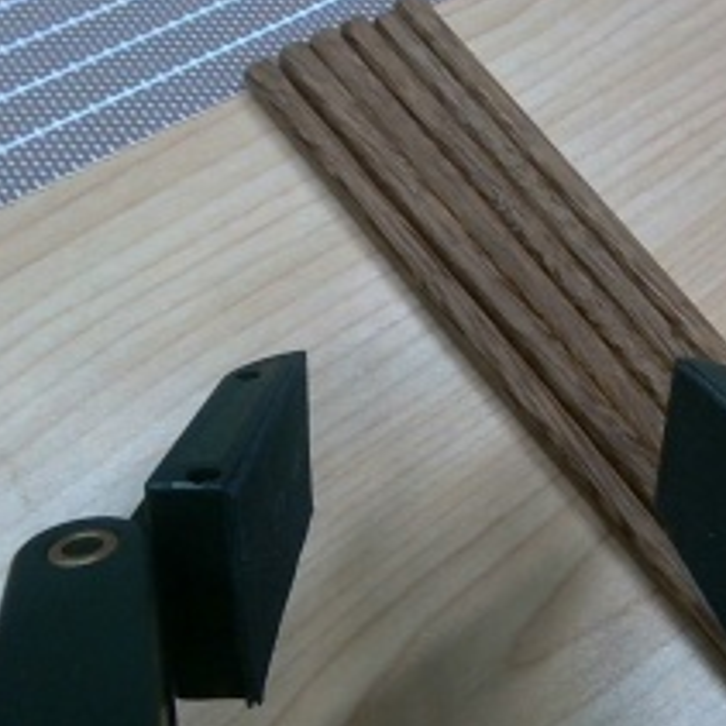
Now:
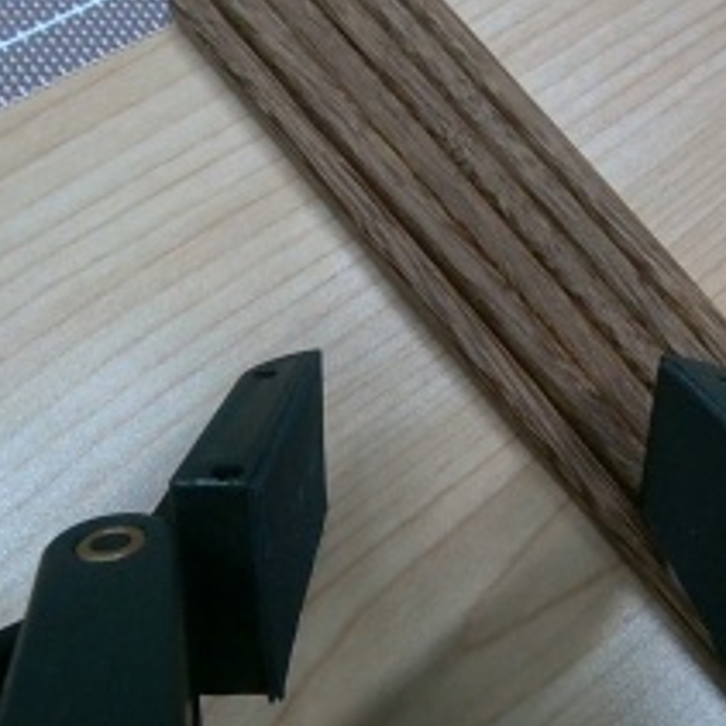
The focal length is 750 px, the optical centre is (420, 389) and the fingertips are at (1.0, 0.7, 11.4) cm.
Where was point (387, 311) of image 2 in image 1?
[441, 357]
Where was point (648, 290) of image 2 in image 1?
[679, 343]
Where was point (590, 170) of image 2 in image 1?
[625, 232]
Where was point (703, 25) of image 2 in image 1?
out of view
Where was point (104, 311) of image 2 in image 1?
[186, 350]
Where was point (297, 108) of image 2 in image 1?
[361, 171]
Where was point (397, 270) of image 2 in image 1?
[452, 320]
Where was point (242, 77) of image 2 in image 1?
[311, 142]
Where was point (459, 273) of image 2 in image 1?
[509, 324]
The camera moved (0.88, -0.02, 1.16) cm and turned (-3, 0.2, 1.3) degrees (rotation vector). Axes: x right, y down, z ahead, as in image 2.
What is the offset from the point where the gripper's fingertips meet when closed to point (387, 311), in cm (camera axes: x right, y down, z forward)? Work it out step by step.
Same point in image 1: (441, 357)
Lens distortion: small
Without the rotation = (441, 357) rotated by (3, -0.2, -1.3) degrees = (437, 317)
Parallax in x = 437 − 387 = 50 px
Pixels from centre = 437 − 420 = 17 px
Depth = (focal length × move right − pixels from centre × move ahead) ÷ parallax = (750 × 0.88 − 17 × 1.16) ÷ 50 = (660 − 19.72) ÷ 50 = 640.28 ÷ 50 = 12.8 cm
Right of the camera = (x − centre x) × depth ÷ focal length = (387 − 420) × 12.8 ÷ 750 = -0.6 cm
Down from the camera = (y − centre y) × depth ÷ focal length = (311 − 389) × 12.8 ÷ 750 = -1.3 cm
From the fingertips = (right, down, depth) − fingertips = (-0.6, -1.3, 12.8) − (1.0, 0.7, 11.4) = (-1.6, -2.0, 1.4) cm
Is that point where the fingertips would close? no
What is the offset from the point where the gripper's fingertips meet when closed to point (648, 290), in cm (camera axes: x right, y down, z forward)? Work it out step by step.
Same point in image 1: (679, 343)
Lens distortion: small
Without the rotation = (679, 343) rotated by (3, -0.2, -1.3) degrees = (676, 298)
Parallax in x = 676 − 648 = 28 px
Pixels from centre = 676 − 420 = 256 px
Depth = (focal length × move right − pixels from centre × move ahead) ÷ parallax = (750 × 0.88 − 256 × 1.16) ÷ 28 = (660 − 296.96) ÷ 28 = 363.04 ÷ 28 = 13.0 cm
Right of the camera = (x − centre x) × depth ÷ focal length = (648 − 420) × 13.0 ÷ 750 = 4.0 cm
Down from the camera = (y − centre y) × depth ÷ focal length = (290 − 389) × 13.0 ÷ 750 = -1.7 cm
From the fingertips = (right, down, depth) − fingertips = (4.0, -1.7, 13.0) − (1.0, 0.7, 11.4) = (3.0, -2.4, 1.6) cm
Is that point where the fingertips would close? no
